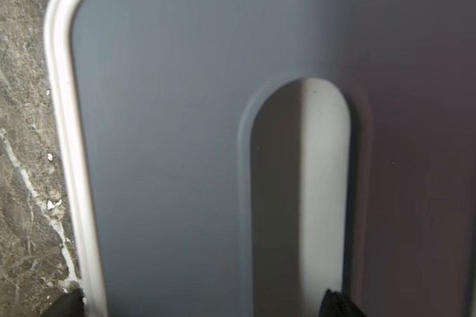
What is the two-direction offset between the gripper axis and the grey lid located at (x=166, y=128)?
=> Go 0.8 cm left and 5.2 cm up.
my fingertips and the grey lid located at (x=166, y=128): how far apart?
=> Distance is 5.4 cm.
